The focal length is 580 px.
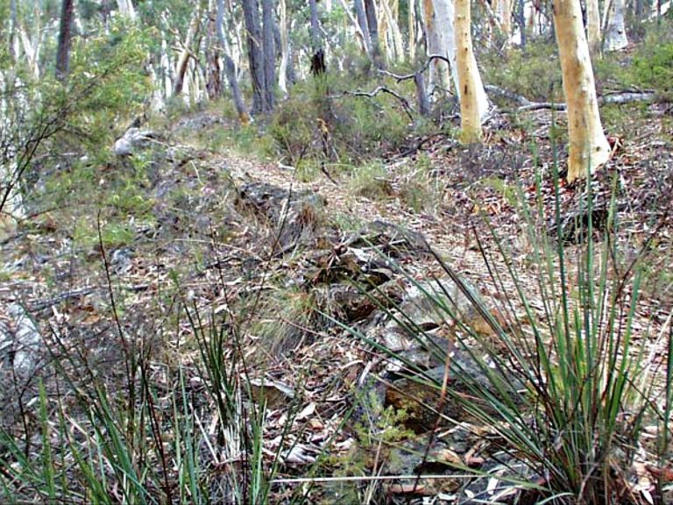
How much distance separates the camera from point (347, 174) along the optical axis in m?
6.18

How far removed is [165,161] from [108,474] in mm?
5486

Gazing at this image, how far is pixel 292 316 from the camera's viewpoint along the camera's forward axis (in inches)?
115

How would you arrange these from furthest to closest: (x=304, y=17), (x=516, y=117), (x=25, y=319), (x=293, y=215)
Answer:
(x=304, y=17), (x=516, y=117), (x=293, y=215), (x=25, y=319)

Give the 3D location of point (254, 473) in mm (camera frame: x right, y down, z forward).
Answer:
(-200, 541, 1411)

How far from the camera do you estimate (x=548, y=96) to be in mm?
7707

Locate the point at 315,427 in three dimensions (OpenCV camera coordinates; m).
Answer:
(-0.08, 0.67, 2.20)

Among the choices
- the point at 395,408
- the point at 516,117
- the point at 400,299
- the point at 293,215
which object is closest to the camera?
the point at 395,408

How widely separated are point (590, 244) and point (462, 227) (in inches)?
111

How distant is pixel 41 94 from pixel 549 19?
14.3 m

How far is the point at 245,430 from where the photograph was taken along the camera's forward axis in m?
1.52

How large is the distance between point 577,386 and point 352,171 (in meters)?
5.04

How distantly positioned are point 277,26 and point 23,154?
25.5 metres

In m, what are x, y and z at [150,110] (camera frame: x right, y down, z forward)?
(-3.33, -2.55, 10.33)

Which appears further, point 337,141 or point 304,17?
point 304,17

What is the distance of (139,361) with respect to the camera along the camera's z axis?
1.58 meters

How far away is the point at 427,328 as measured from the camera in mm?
2484

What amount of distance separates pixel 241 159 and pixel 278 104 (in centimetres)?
263

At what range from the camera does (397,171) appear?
618 cm

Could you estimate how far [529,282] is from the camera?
3.06 metres

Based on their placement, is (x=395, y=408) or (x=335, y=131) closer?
(x=395, y=408)

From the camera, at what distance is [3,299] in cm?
384

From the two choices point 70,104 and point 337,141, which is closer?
point 70,104
